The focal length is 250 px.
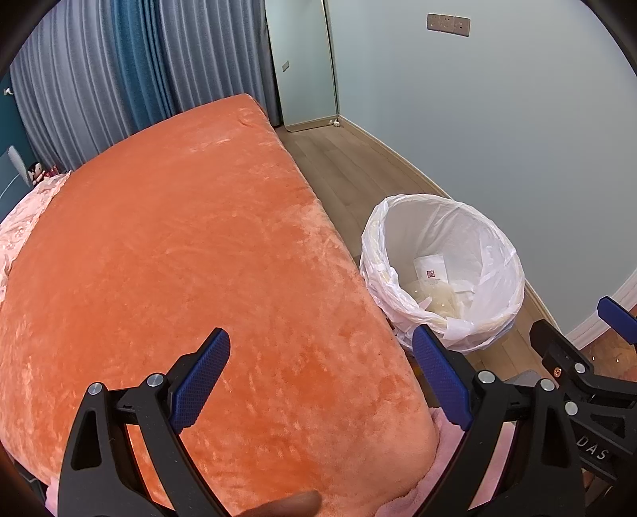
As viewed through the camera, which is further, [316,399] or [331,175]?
[331,175]

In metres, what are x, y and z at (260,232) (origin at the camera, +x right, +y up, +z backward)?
(-0.095, 0.042, -0.387)

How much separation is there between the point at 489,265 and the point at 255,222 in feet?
1.343

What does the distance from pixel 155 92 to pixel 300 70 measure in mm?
1181

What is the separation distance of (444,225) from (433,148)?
35.72 inches

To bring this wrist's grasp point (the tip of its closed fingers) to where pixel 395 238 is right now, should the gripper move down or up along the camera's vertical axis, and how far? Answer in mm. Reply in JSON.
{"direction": "up", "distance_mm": 71}

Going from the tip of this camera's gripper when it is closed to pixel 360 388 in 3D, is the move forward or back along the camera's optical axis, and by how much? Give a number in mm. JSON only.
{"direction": "forward", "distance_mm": 99}

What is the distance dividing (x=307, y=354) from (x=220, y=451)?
153mm

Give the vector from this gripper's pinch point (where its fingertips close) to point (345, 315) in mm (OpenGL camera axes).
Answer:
(31, -33, -158)

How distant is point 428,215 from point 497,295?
0.612 feet

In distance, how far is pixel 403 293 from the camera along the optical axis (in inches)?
10.24

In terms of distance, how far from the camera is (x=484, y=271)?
35.6 centimetres

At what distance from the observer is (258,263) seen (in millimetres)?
346

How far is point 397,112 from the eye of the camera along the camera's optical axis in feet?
3.961

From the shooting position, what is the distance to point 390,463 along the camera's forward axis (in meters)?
0.175

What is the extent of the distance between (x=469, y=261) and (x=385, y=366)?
0.937 ft

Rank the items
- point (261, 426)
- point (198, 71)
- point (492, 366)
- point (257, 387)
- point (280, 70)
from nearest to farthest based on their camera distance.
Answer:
point (261, 426), point (257, 387), point (492, 366), point (198, 71), point (280, 70)

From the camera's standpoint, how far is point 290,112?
1807mm

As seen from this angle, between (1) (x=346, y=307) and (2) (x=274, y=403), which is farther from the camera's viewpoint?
(1) (x=346, y=307)

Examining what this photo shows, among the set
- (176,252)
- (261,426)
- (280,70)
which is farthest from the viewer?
(280,70)

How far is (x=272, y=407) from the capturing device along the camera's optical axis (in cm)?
21.8

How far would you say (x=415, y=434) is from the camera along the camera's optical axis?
19.3 centimetres

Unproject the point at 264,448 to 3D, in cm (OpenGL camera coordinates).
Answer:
(-5.6, -19.3, -18.9)

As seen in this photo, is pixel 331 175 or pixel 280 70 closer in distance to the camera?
pixel 331 175

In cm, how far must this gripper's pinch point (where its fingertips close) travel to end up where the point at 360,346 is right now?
15.2

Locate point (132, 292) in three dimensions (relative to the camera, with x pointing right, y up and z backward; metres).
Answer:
(-0.319, -0.058, -0.327)

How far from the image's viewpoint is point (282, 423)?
0.679 feet
